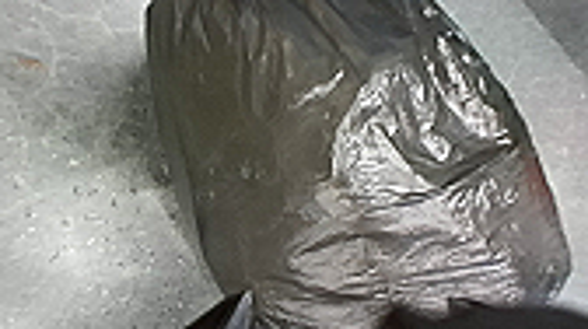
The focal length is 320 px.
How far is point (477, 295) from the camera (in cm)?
17.1
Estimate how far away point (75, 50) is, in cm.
27.4
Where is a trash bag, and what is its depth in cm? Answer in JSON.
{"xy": [264, 159], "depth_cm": 16.4}
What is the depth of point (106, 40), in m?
0.284
